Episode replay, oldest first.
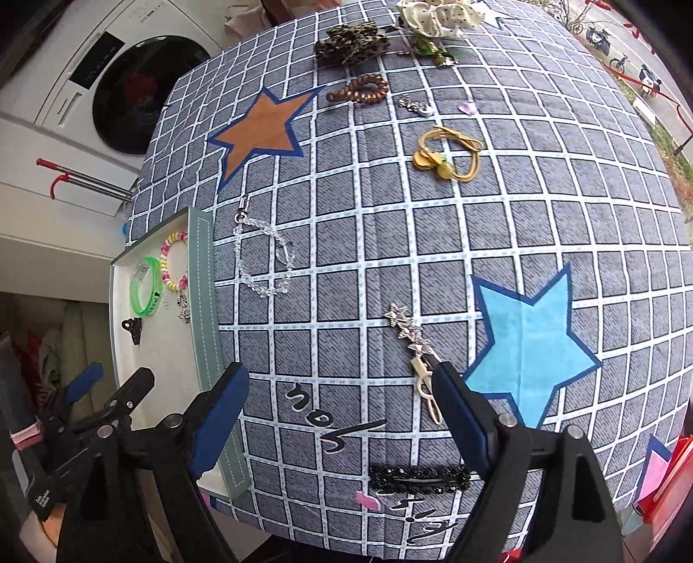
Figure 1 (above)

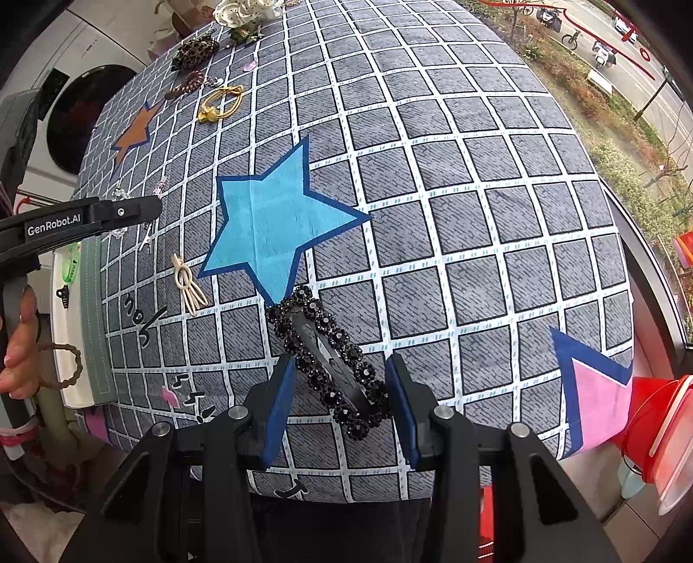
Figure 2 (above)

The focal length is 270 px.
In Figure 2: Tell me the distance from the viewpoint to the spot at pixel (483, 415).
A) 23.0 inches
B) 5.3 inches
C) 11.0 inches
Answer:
B
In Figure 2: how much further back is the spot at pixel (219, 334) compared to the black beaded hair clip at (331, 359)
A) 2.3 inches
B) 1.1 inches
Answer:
A
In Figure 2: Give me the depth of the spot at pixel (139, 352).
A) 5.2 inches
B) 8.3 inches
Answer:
B
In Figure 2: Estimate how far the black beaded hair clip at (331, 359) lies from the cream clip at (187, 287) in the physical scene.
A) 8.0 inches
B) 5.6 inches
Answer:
B
